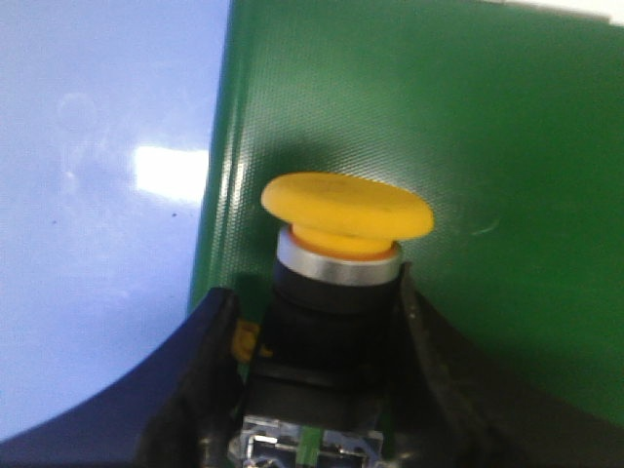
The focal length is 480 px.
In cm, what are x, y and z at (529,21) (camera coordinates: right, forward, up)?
(6.3, 14.0, 5.5)

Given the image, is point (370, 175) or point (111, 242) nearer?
point (370, 175)

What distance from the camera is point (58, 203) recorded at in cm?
20.2

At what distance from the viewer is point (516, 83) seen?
0.141 metres

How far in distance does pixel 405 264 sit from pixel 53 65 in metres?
0.168

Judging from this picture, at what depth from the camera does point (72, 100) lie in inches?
7.88

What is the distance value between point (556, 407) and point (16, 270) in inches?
8.18

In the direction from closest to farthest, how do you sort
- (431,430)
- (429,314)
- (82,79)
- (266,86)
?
(431,430)
(429,314)
(266,86)
(82,79)

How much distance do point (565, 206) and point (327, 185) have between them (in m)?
0.078

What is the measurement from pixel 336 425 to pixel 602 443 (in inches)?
2.25

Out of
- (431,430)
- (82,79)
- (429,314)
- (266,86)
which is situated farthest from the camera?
(82,79)

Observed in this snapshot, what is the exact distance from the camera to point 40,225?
7.97 inches

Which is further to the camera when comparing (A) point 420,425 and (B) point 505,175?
(B) point 505,175

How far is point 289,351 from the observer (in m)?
0.111

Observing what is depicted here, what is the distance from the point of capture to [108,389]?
0.077m

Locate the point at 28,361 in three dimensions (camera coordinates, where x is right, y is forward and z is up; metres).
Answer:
(-0.120, 0.204, -0.063)

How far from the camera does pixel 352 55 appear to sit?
0.455 feet

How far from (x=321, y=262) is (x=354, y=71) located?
6.3cm

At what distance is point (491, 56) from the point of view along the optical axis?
0.140 metres

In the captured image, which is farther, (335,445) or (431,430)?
(335,445)

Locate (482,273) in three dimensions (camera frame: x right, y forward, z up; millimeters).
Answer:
(51, 143, -18)

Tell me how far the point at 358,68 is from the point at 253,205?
0.050 metres

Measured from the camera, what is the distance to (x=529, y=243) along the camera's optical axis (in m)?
0.144
